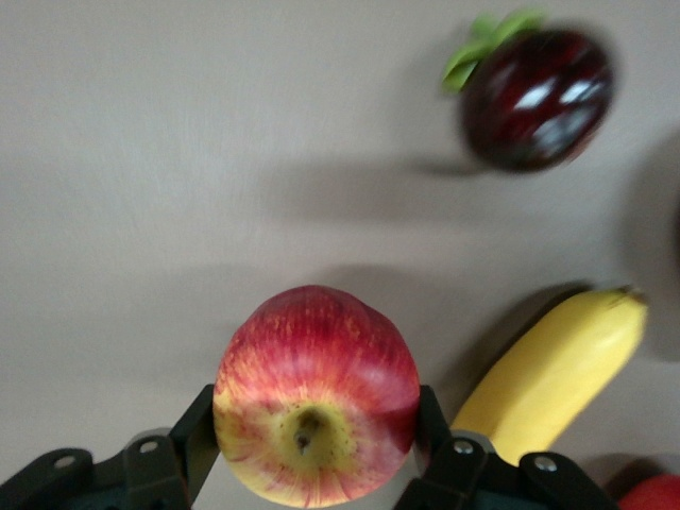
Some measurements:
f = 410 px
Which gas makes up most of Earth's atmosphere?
Nitrogen
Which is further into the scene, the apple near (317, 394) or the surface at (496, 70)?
surface at (496, 70)
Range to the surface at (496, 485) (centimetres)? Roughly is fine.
10
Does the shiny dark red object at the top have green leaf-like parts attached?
Yes, it has green leaf-like parts on one side.
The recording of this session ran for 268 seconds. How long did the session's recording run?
268 seconds
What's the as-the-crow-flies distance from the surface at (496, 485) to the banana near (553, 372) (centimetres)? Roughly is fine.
11
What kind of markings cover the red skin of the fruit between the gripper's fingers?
Yellowish streaks and speckles
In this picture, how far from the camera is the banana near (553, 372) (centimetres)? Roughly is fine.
19
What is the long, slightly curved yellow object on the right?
A banana
